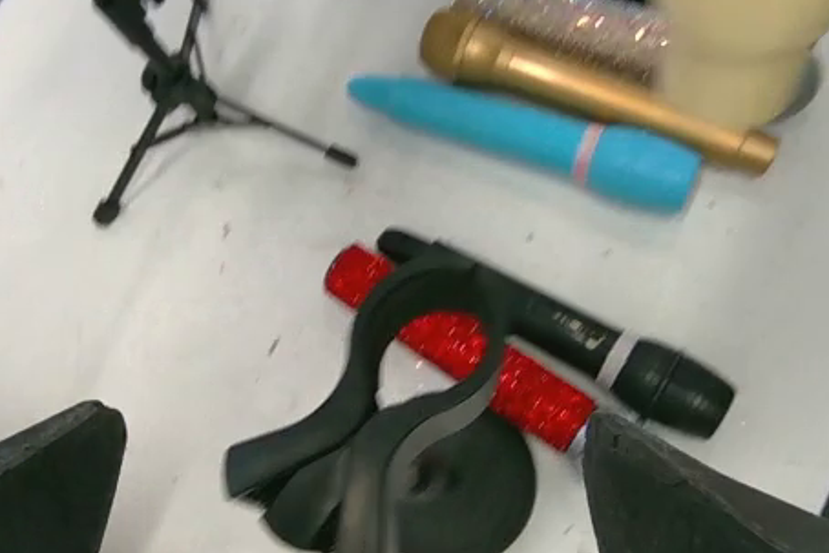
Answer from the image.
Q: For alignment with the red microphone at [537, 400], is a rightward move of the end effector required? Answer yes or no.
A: Yes.
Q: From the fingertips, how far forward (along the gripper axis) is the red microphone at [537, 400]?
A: Approx. 183 millimetres.
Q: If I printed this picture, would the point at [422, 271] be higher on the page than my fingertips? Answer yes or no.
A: Yes.
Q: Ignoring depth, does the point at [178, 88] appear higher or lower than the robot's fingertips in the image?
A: Higher.
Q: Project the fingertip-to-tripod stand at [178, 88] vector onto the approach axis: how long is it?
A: Approx. 365 millimetres.
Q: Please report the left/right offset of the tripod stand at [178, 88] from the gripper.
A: 127 millimetres to the left.
